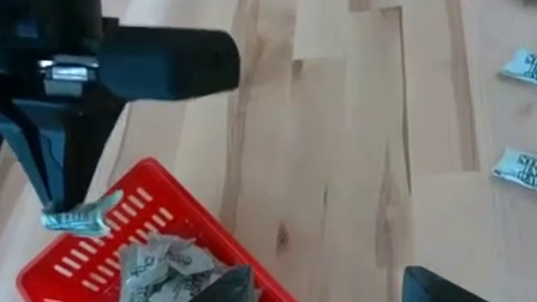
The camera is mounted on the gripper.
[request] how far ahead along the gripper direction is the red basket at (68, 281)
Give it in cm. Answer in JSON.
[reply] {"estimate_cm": 16.3}
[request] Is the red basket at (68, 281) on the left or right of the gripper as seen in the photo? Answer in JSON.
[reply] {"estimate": "left"}
